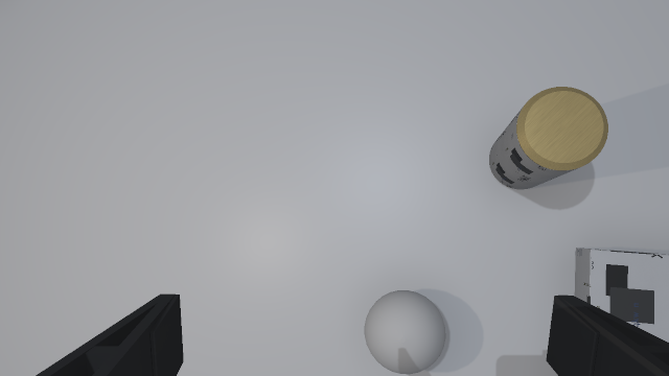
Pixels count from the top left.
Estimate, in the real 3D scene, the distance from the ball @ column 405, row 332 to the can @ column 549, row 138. approximately 17.6 centimeters
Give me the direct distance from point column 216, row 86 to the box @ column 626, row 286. approximately 40.7 centimeters
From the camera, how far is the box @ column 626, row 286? approximately 35.7 centimeters
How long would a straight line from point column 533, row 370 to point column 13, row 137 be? approximately 58.0 centimeters
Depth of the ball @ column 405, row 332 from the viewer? approximately 35.6 centimeters
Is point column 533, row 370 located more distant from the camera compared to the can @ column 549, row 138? yes
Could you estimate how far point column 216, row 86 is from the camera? approximately 47.8 centimeters
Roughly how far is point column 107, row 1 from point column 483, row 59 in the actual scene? approximately 40.5 centimeters
